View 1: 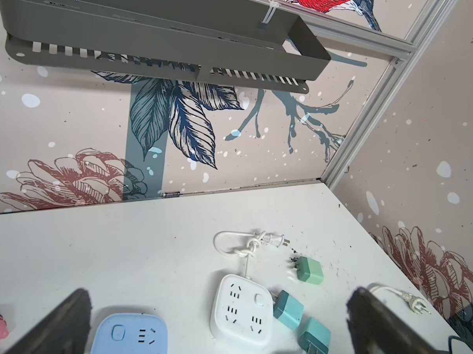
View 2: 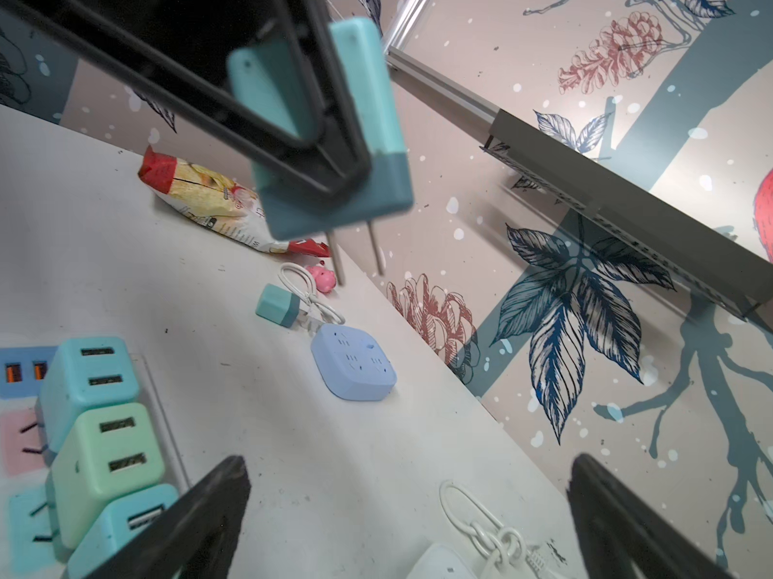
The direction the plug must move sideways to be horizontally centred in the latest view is right.
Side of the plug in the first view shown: right.
